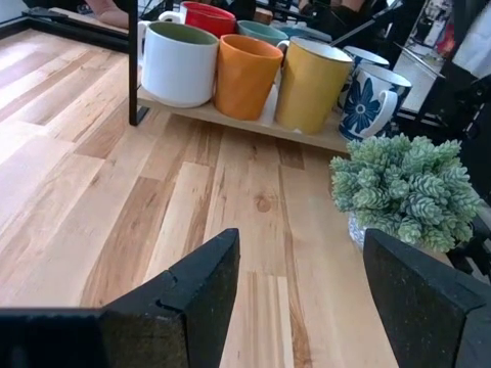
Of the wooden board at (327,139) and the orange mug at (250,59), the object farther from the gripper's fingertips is the wooden board.
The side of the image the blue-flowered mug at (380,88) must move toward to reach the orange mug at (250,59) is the left.
